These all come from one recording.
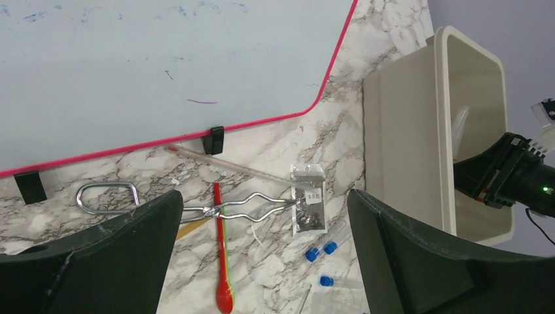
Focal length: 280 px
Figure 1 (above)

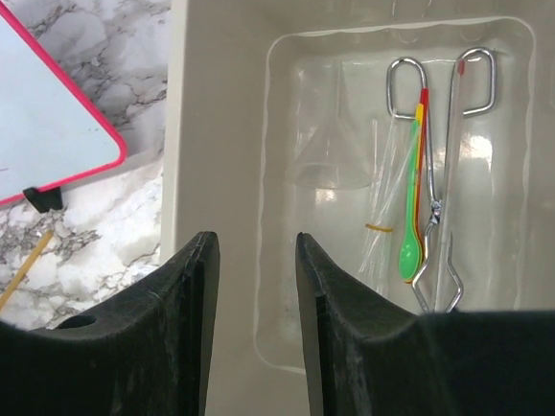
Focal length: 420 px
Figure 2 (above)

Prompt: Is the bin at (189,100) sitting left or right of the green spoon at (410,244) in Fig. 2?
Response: left

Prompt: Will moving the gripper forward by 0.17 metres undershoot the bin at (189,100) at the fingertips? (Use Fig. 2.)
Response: no

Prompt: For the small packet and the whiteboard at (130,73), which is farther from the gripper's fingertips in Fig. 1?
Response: the small packet

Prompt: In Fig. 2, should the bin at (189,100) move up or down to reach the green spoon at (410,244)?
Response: down

